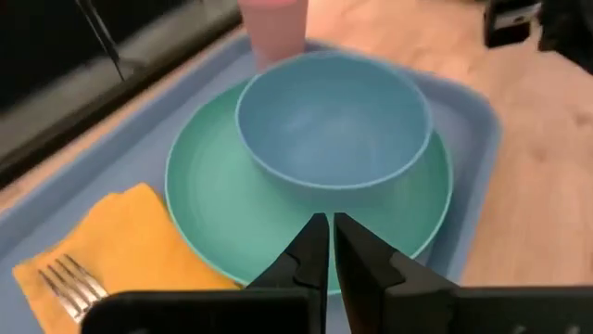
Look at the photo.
Q: Looking at the image, is the bowl at pixel column 334, row 121 situated on the gripper's left or right?
A: Right, no doubt.
Q: Where does the fork at pixel column 67, row 280 sit laterally compared with the fingertips?
A: Something like 183 mm left.
Q: Identify whether the end effector should move up or down in the wrist image to point at the fork at pixel column 67, row 280.
A: I'd say down.
